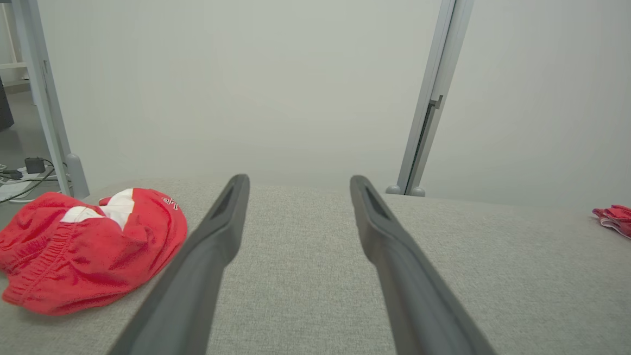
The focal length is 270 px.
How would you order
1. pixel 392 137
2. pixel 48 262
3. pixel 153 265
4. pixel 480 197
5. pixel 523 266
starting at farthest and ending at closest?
pixel 480 197
pixel 392 137
pixel 523 266
pixel 153 265
pixel 48 262

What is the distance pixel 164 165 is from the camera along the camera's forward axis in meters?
0.777

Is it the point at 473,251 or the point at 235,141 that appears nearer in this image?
the point at 473,251

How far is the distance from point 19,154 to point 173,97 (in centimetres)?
123.7

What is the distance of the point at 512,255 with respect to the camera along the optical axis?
334 mm

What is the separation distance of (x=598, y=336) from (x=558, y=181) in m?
0.682

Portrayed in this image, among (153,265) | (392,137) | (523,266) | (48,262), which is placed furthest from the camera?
(392,137)

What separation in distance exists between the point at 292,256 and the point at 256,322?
84 mm

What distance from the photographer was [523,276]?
301 millimetres

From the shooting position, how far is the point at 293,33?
610 mm

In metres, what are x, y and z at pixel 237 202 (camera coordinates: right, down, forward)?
(-0.025, 0.008, 0.086)

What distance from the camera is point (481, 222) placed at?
1.333 ft

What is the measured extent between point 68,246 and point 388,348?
11.05 inches

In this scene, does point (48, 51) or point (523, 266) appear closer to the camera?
point (523, 266)

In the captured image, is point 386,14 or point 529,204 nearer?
point 386,14

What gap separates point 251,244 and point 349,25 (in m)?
0.539

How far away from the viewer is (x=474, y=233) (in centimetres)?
37.3

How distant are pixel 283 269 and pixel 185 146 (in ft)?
1.975

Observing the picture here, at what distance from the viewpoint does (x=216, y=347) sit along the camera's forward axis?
0.207 meters

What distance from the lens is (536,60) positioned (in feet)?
2.024

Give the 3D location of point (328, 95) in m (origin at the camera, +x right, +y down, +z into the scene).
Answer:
(0.033, -0.209, 0.673)

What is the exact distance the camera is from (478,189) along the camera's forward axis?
0.778 m

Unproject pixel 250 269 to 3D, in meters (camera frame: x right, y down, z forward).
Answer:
(-0.067, 0.095, 0.278)
